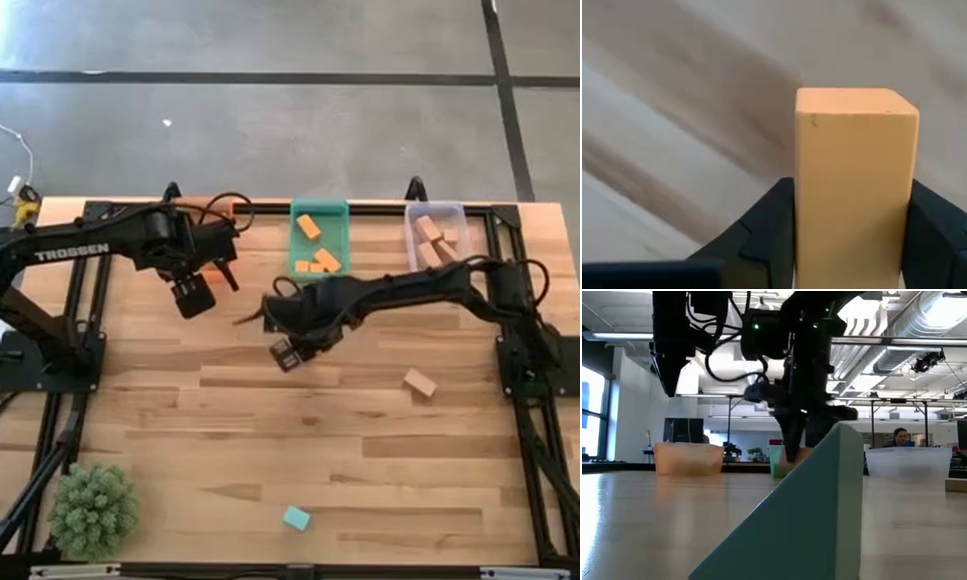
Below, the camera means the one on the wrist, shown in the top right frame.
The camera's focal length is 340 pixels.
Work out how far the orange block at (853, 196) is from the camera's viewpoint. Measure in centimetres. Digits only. 8.5
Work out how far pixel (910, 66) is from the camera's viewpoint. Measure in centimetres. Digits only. 12.7
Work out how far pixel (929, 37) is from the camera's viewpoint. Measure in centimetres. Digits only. 12.3
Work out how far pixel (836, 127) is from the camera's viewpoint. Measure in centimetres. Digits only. 8.0
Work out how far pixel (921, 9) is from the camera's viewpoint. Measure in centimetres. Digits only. 12.1
